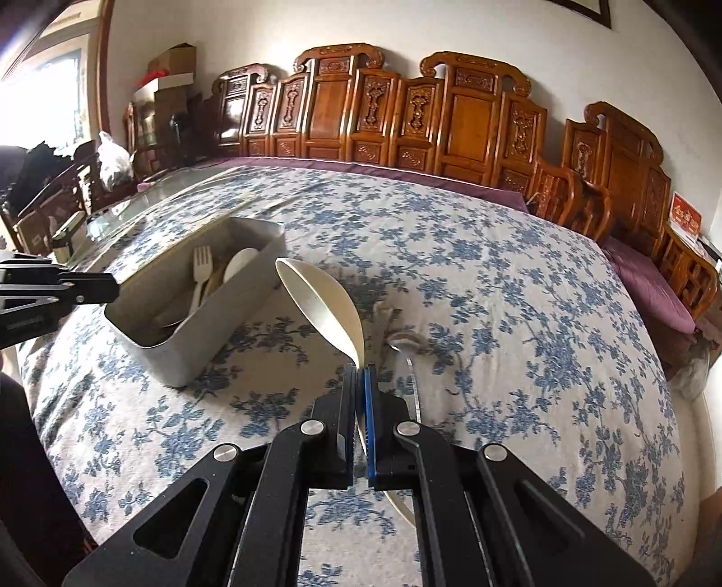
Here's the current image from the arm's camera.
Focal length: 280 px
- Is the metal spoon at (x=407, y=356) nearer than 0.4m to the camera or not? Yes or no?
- Yes
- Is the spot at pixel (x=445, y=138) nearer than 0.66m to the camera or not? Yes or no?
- No
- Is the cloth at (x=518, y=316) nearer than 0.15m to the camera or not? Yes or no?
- No
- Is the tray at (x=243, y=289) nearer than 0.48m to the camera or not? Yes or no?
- Yes
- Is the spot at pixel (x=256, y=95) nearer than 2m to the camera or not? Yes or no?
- Yes
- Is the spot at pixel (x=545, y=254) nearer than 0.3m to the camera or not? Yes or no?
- No
